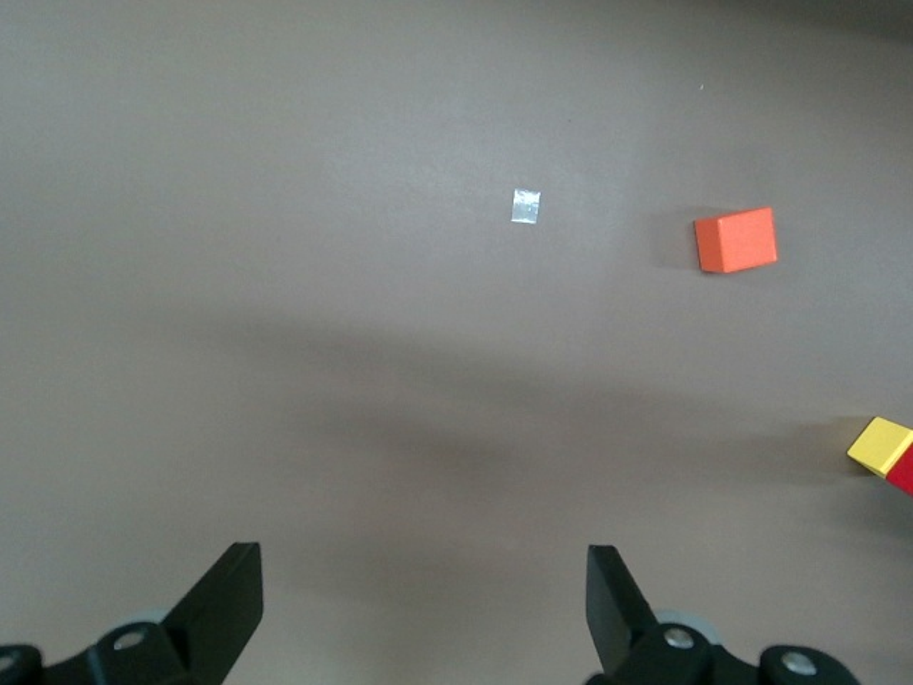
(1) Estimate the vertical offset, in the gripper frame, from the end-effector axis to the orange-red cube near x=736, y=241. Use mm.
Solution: Up: 128 millimeters.
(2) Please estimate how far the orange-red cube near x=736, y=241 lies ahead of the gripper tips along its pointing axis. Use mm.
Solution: About 334 millimeters.
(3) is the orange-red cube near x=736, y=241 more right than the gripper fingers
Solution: Yes.
